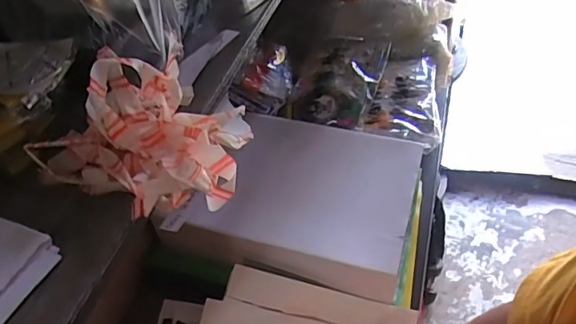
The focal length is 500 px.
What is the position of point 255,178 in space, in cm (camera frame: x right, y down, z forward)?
(-4.0, 2.1, 62.5)

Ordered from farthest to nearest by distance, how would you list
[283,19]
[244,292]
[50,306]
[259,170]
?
[283,19] → [259,170] → [244,292] → [50,306]

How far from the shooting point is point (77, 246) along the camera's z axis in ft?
1.090

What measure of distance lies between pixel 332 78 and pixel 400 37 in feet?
0.532

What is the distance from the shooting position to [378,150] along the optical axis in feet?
2.139

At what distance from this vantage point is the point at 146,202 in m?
0.333

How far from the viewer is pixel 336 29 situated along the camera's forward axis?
2.767 ft

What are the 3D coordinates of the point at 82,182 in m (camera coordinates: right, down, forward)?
(-0.149, 0.015, 0.362)

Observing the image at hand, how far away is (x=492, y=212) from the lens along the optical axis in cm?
163.9

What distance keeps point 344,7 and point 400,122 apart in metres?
0.246

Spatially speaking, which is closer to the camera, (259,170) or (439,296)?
(259,170)

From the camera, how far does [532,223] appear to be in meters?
1.605

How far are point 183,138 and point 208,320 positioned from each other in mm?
264

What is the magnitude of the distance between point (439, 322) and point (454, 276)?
16.7 cm

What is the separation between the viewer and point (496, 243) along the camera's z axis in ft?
5.158

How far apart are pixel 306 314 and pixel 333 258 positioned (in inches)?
2.77

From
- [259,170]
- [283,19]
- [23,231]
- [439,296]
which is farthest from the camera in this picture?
[439,296]

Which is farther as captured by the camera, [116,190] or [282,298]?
[282,298]

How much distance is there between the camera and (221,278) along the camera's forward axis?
0.606 meters

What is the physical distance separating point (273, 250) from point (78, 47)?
11.46 inches

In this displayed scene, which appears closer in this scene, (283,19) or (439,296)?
(283,19)

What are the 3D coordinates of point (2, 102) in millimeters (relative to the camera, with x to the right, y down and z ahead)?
(-213, -44, 370)

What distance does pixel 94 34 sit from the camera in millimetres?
405
